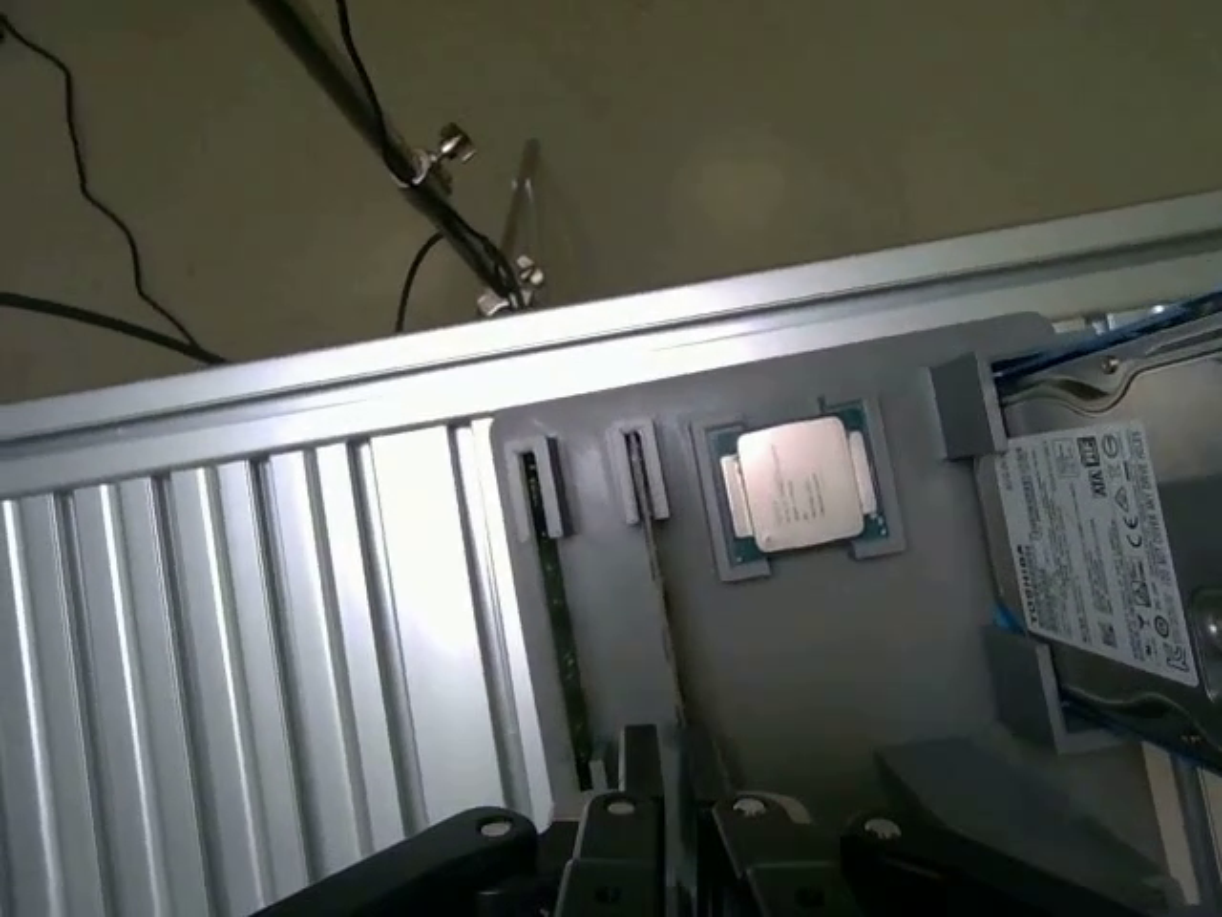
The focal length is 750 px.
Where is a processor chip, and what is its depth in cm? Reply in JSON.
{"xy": [795, 467], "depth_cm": 25.2}
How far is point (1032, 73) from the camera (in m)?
1.109
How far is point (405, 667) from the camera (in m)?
0.277
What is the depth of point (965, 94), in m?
1.112
